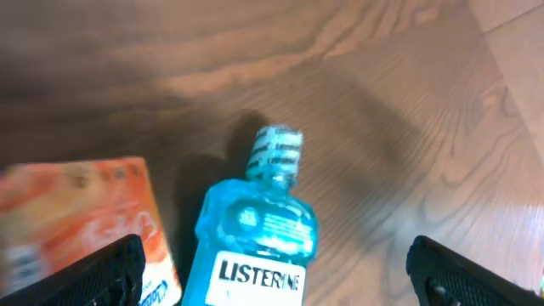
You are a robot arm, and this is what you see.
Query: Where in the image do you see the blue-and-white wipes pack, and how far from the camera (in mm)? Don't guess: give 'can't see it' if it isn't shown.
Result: can't see it
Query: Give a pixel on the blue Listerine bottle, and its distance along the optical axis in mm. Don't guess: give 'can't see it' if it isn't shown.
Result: 255,229, 140 mm
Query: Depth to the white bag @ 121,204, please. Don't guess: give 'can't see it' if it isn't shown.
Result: can't see it
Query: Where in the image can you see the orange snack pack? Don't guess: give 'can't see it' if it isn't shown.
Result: 76,212
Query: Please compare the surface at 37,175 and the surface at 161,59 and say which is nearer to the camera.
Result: The surface at 37,175.
